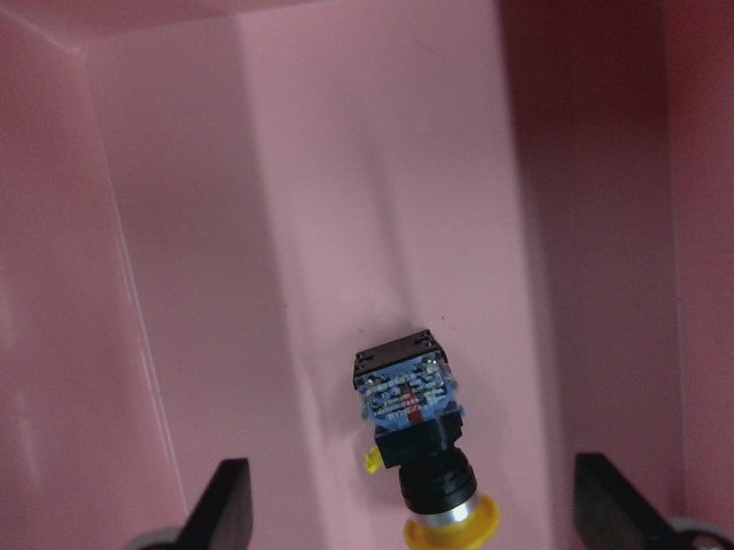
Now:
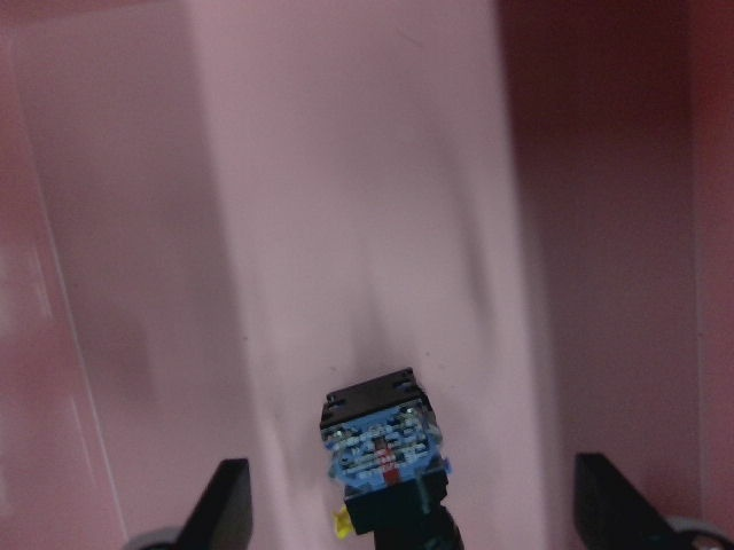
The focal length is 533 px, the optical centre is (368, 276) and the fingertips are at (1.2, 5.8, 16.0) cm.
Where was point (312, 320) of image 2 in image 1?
[343, 288]
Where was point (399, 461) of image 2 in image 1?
[421, 403]
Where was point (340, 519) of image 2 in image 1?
[370, 457]
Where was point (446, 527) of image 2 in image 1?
[461, 463]
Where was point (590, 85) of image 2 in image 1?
[581, 85]
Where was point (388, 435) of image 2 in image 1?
[411, 382]
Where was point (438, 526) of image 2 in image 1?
[455, 461]
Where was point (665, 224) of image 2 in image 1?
[647, 209]
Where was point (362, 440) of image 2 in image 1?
[390, 386]
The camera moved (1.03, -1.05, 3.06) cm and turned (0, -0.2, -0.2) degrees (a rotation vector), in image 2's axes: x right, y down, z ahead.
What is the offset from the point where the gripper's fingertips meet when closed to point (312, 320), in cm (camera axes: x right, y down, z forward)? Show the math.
In image 1: (343, 288)
Lens distortion: small
Corrected for the turn = (343, 288) rotated by (0, 0.2, 0.2) degrees = (345, 288)
Shift in x = 345 - 312 = 33 px
Pixels from centre = 345 - 368 = -23 px
Depth = (focal length * move right - pixels from centre * move ahead) / shift = (533 * 1.03 - (-23) * 3.06) / 33 = (548.99 - (-70.38)) / 33 = 619.37 / 33 = 18.8 cm
Right of the camera = (x - centre x) * depth / focal length = (312 - 368) * 18.8 / 533 = -2.0 cm
Down from the camera = (y - centre y) * depth / focal length = (320 - 276) * 18.8 / 533 = 1.6 cm
From the fingertips = (right, down, depth) - fingertips = (-2.0, 1.6, 18.8) - (1.2, 5.8, 16.0) = (-3.2, -4.2, 2.8) cm
Between the fingers? no
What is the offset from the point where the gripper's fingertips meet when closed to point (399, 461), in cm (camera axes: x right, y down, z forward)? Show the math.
In image 1: (421, 403)
Lens distortion: small
Corrected for the turn = (421, 403) rotated by (0, 0.2, 0.2) degrees = (422, 403)
Shift in y = 403 - 461 = -58 px
Pixels from centre = 403 - 276 = 127 px
Depth = (focal length * move down - pixels from centre * move ahead) / shift = (533 * (-1.05) - 127 * 3.06) / (-58) = (-559.65 - 388.62) / (-58) = -948.27 / (-58) = 16.3 cm
Right of the camera = (x - centre x) * depth / focal length = (399 - 368) * 16.3 / 533 = 0.9 cm
Down from the camera = (y - centre y) * depth / focal length = (461 - 276) * 16.3 / 533 = 5.7 cm
From the fingertips = (right, down, depth) - fingertips = (0.9, 5.7, 16.3) - (1.2, 5.8, 16.0) = (-0.3, -0.1, 0.3) cm
Between the fingers? yes
